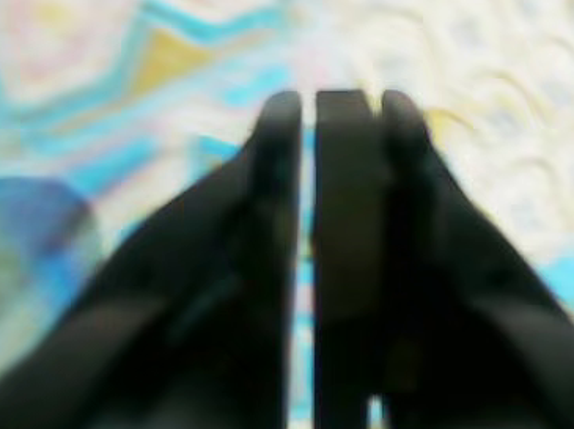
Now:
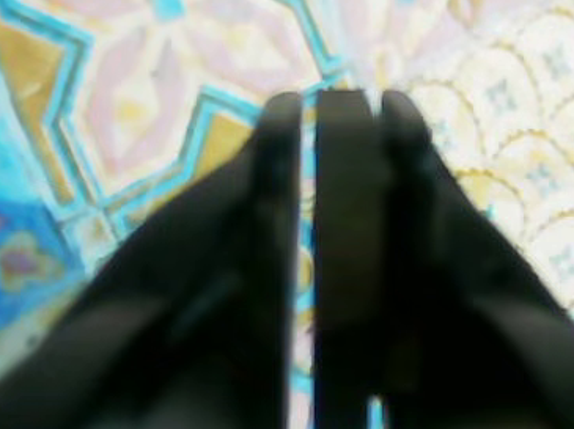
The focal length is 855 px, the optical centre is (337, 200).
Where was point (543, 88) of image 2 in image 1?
[511, 28]
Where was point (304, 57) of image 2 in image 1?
out of view
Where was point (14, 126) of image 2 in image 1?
out of view
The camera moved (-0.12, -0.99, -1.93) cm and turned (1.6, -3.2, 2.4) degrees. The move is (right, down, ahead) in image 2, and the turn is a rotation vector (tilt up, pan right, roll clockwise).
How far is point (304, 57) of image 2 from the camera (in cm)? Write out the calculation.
In image 1: out of view, so can't triangulate
Estimated depth ≈ 21.6 cm
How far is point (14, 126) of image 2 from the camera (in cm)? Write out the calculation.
In image 1: out of view, so can't triangulate
Estimated depth ≈ 17.7 cm
